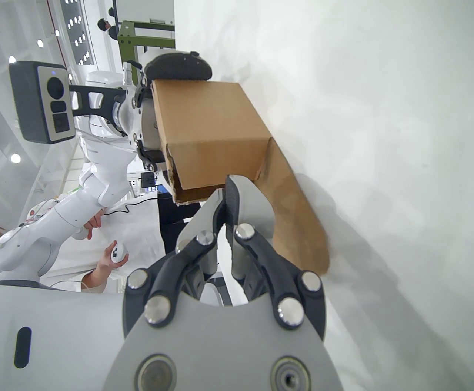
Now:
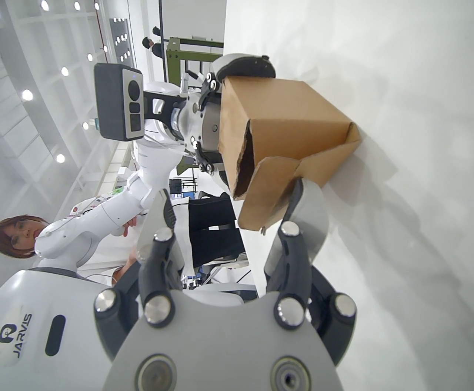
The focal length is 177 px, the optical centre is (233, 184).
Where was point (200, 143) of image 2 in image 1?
[141, 141]
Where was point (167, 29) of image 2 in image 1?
[121, 11]
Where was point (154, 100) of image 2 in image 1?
[90, 93]
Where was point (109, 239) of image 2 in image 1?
[70, 243]
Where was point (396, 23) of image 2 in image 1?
[305, 13]
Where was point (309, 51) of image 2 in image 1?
[240, 42]
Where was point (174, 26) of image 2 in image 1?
[129, 8]
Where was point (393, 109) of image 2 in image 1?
[305, 105]
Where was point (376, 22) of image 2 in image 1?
[290, 12]
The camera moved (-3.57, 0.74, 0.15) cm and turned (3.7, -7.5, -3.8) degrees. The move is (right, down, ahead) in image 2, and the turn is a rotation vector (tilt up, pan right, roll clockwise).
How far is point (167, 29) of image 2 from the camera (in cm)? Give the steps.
In image 1: (121, 11)
Lens distortion: too large to triangulate
Depth: about 119.6 cm
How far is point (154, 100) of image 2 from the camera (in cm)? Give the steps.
In image 1: (90, 93)
Lens distortion: too large to triangulate
Depth: about 22.4 cm
